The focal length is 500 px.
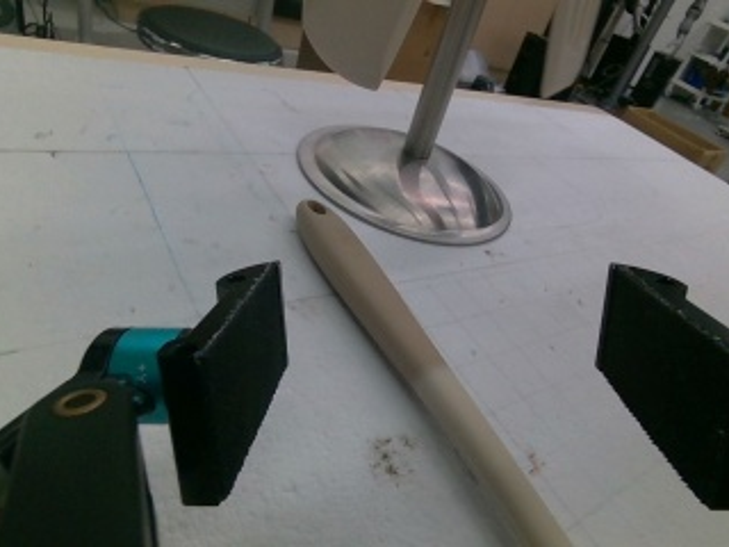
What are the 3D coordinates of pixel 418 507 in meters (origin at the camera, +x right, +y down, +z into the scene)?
(0.017, 0.074, 0.155)

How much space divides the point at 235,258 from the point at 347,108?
228 mm

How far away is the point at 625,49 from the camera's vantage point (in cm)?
334.3

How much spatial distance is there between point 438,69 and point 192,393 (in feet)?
0.879

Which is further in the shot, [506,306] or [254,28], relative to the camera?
[254,28]

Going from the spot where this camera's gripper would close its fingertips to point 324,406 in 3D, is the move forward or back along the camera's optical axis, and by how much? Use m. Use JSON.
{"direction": "forward", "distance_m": 0.062}

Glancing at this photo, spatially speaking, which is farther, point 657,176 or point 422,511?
point 657,176

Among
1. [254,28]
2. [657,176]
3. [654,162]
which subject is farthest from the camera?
[254,28]

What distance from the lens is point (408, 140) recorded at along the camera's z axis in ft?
1.067

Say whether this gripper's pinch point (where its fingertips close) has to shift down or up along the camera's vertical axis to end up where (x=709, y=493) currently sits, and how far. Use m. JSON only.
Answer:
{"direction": "down", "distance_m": 0.026}

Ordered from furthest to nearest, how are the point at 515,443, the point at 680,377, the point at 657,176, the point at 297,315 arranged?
1. the point at 657,176
2. the point at 297,315
3. the point at 515,443
4. the point at 680,377

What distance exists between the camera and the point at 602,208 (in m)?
0.396

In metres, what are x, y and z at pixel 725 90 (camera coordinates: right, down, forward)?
(3.019, -1.536, 3.913)

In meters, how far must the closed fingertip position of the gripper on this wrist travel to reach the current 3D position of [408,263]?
0.146

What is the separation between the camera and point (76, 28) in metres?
1.741

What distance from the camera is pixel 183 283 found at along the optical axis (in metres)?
0.204

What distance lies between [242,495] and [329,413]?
40 mm

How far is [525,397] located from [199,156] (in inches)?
8.45

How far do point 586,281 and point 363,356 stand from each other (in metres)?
0.170

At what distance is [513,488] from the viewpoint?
0.495ft

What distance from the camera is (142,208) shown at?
0.769 feet

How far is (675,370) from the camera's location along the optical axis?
0.078 m

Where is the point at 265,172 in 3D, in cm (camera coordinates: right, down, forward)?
(-5.7, -5.9, 29.1)

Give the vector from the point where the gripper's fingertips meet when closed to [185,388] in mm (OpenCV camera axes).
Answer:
(-42, 9, -42)

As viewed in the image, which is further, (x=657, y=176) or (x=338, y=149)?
(x=657, y=176)

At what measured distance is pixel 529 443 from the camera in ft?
0.610

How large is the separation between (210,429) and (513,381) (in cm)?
16.5
